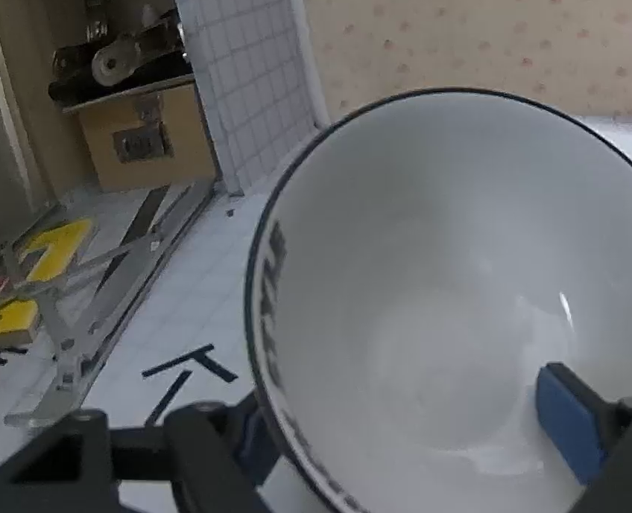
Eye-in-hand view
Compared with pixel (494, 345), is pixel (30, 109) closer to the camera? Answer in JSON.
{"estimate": false}
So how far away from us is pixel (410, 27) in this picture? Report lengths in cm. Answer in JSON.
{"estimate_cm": 41.4}
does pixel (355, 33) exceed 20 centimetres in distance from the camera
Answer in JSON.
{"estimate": true}
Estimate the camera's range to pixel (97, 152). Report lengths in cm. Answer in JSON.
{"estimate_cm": 47.0}
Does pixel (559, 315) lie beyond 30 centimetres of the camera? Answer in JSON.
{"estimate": false}
